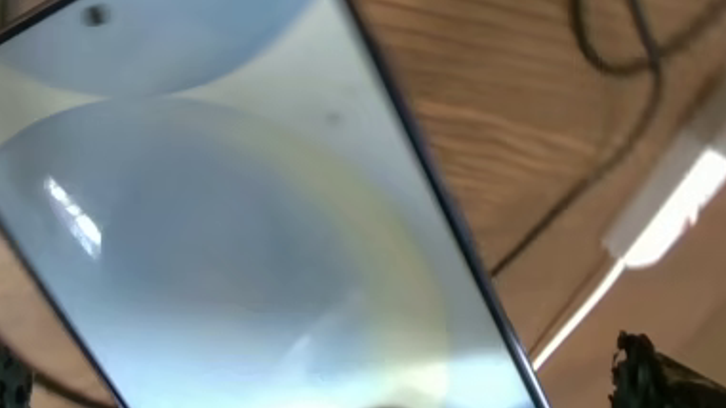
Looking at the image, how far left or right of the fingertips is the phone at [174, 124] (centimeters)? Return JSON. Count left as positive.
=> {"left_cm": 2.4}
